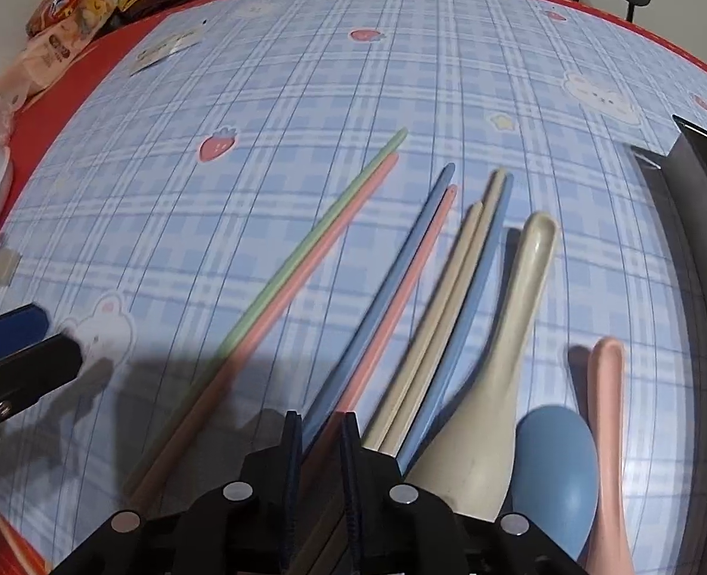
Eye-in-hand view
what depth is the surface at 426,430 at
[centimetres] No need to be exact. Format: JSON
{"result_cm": 12}
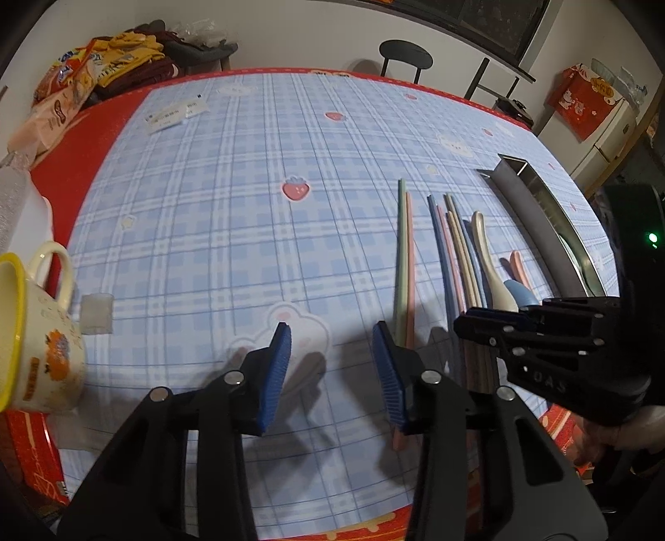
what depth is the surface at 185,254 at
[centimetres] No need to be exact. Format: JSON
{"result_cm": 17}
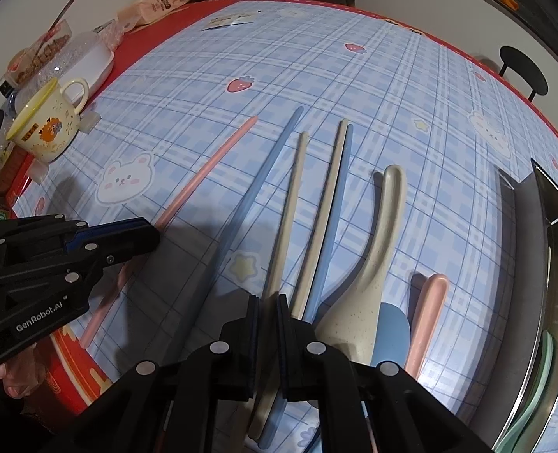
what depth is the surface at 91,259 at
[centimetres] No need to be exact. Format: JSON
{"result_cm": 9}
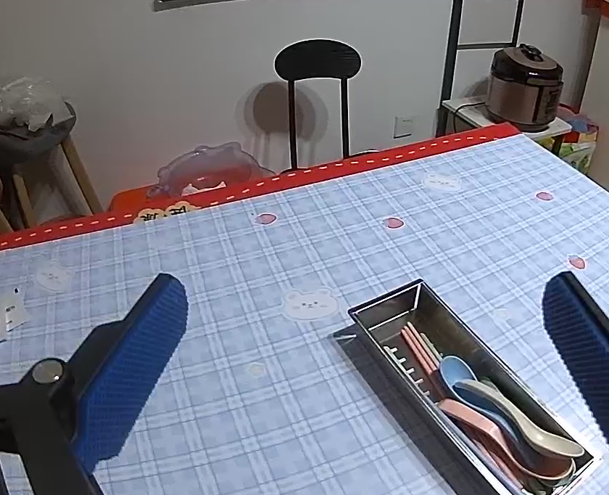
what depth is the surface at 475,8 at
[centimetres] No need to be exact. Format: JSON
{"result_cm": 143}
